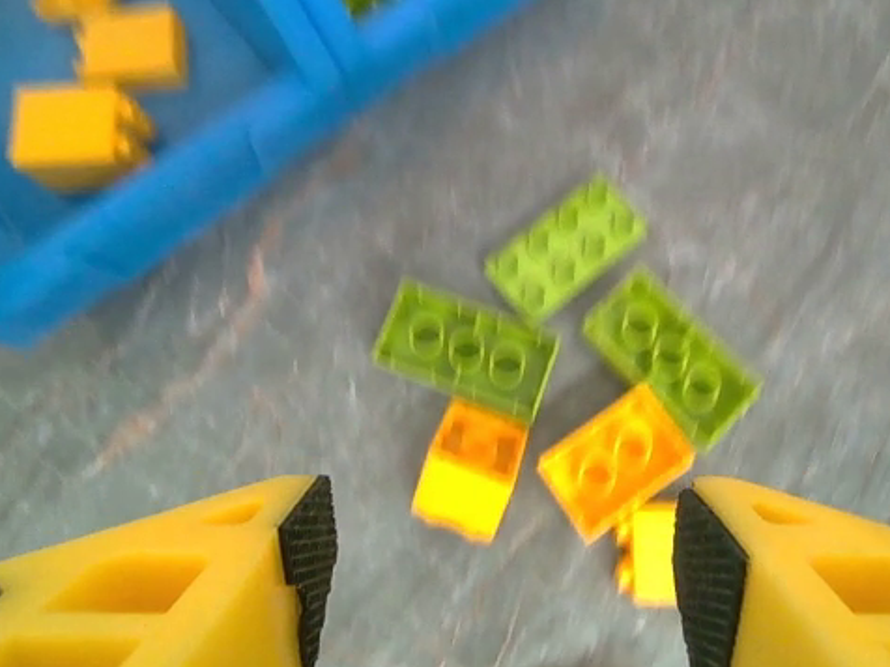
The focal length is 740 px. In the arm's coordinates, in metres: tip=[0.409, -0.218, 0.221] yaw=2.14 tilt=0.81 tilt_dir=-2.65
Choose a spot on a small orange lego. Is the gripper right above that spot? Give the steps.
Small orange lego: at (472, 468)
Spot straight below the gripper: (467, 507)
Gap right in the picture ≈ 0.001 m
Gap up in the picture ≈ 0.013 m
Picture right, in the arm's axes = (cos(yaw), sin(yaw)) = (cos(2.14), sin(2.14)) = (-0.539, 0.842)
Picture up, in the arm's axes = (-sin(yaw), cos(yaw)) = (-0.842, -0.539)
Move = gap right × picture right + gap up × picture up = 0.001 × (-0.539, 0.842) + 0.013 × (-0.842, -0.539) = (-0.011, -0.006) m
New position = tip + move = (0.409, -0.218) + (-0.011, -0.006) = (0.398, -0.224) m
Distance to move = √((-0.011)² + (-0.006)²) = 0.013 m
Lined up (within 0.02 m)? 0.013 < 0.02, so yes
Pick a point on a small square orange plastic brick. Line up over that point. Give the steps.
Small square orange plastic brick: at (629, 451)
Spot straight below the gripper: (467, 507)
Gap right in the picture ≈ 0.059 m
Gap up in the picture ≈ 0.019 m
Picture right, in the arm's axes = (cos(yaw), sin(yaw)) = (cos(2.14), sin(2.14)) = (-0.539, 0.842)
Picture up, in the arm's axes = (-sin(yaw), cos(yaw)) = (-0.842, -0.539)
Move = gap right × picture right + gap up × picture up = 0.059 × (-0.539, 0.842) + 0.019 × (-0.842, -0.539) = (-0.048, 0.039) m
New position = tip + move = (0.409, -0.218) + (-0.048, 0.039) = (0.361, -0.179) m
Distance to move = √((-0.048)² + 0.039²) = 0.062 m
Lined up before moving (within 0.02 m)? 0.062 ≥ 0.02, so no
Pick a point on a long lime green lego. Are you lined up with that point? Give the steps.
Long lime green lego: at (584, 236)
Spot straight below the gripper: (467, 507)
Gap right in the picture ≈ 0.047 m
Gap up in the picture ≈ 0.105 m
Picture right, in the arm's axes = (cos(yaw), sin(yaw)) = (cos(2.14), sin(2.14)) = (-0.539, 0.842)
Picture up, in the arm's axes = (-sin(yaw), cos(yaw)) = (-0.842, -0.539)
Move = gap right × picture right + gap up × picture up = 0.047 × (-0.539, 0.842) + 0.105 × (-0.842, -0.539) = (-0.114, -0.017) m
New position = tip + move = (0.409, -0.218) + (-0.114, -0.017) = (0.295, -0.235) m
Distance to move = √((-0.114)² + (-0.017)²) = 0.115 m
Lined up (within 0.02 m)? 0.115 ≥ 0.02, so no
